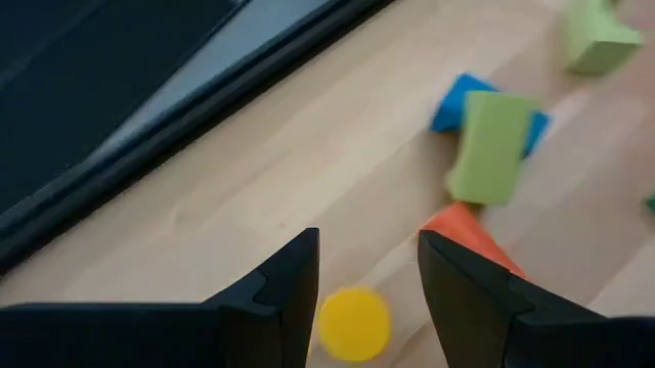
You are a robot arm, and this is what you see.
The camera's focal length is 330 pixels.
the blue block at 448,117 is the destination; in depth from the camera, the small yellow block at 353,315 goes farther
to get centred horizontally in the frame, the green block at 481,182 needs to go left.
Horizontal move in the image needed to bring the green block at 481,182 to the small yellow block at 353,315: left.
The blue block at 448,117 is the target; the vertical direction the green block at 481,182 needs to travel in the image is up.
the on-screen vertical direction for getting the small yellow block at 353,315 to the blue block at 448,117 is up
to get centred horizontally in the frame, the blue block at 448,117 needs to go left.
